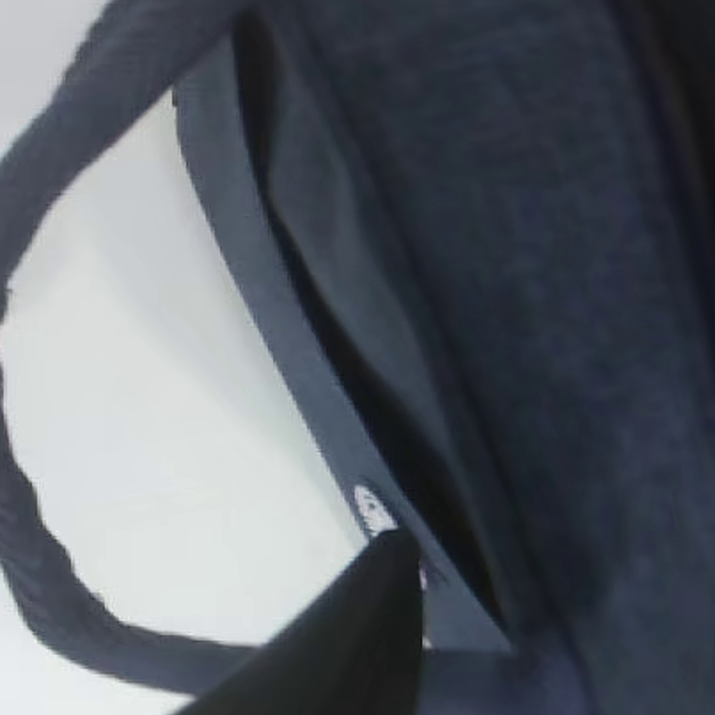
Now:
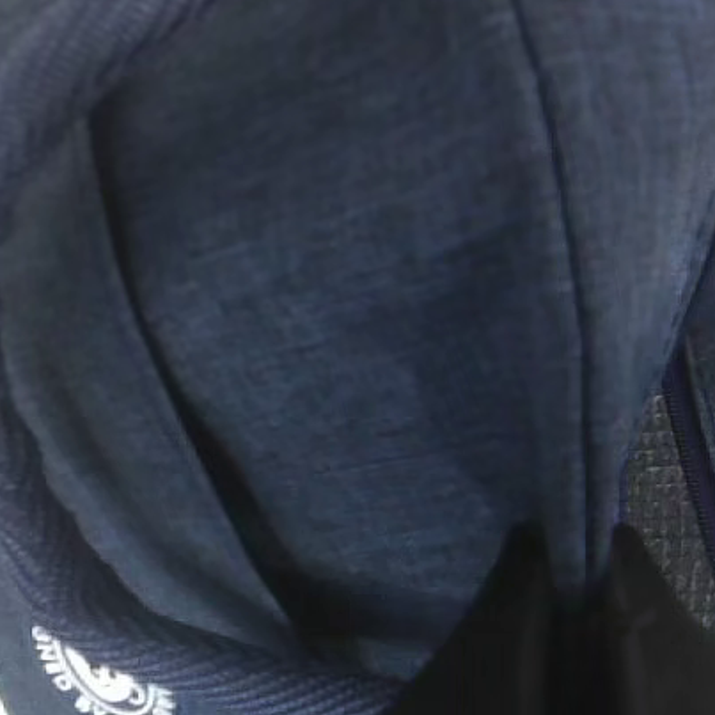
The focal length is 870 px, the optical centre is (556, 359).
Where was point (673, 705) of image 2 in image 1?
on the gripper
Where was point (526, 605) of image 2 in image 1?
on the gripper
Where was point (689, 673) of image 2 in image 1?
on the gripper
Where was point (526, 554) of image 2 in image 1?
on the gripper
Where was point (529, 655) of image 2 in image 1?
on the gripper
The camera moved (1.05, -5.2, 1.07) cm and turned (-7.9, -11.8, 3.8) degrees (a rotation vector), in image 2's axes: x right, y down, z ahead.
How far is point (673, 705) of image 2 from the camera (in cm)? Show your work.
In image 1: it moves with the camera, so can't triangulate
Depth ≈ 7.6 cm
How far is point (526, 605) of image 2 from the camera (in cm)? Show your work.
In image 1: it moves with the camera, so can't triangulate
Depth ≈ 9.4 cm
